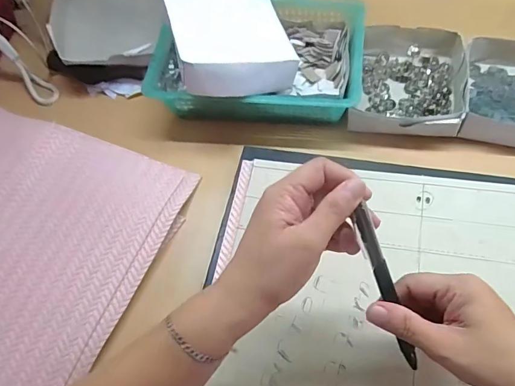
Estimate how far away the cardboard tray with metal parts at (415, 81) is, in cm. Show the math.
Edges: (348, 112), (465, 112)
Physical size ≈ 14.5 cm
Size in pixels = 465 - 348 = 117 px
Focal length ≈ 410 px
Depth = focal length × physical size / size in pixels = 410 × 14.5 / 117 = 50.8 cm
